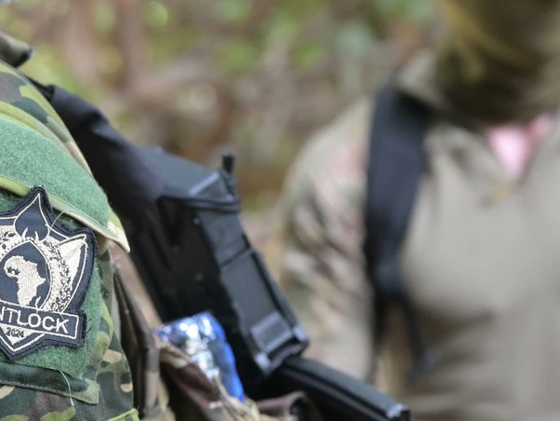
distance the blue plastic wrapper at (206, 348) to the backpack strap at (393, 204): 0.56 m
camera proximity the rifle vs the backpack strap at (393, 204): the rifle
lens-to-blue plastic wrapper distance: 1.17 m
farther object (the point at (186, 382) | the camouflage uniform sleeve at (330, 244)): the camouflage uniform sleeve at (330, 244)
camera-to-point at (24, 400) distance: 0.95 m
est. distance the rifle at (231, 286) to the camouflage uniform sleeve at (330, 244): 0.50 m
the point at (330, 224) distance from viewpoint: 1.70 m
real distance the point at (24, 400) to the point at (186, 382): 0.21 m
